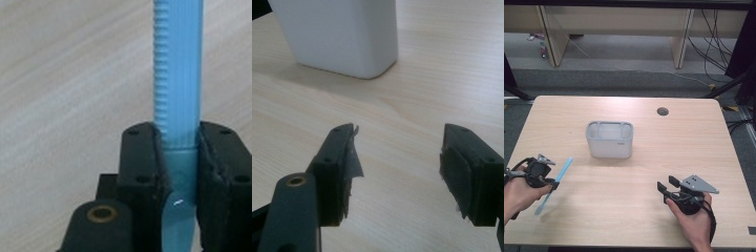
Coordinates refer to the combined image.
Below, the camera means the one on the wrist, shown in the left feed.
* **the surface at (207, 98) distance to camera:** 163 mm
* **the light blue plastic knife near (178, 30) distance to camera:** 77 mm
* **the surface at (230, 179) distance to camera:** 71 mm
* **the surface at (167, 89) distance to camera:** 80 mm
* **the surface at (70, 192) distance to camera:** 160 mm
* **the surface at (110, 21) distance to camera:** 170 mm
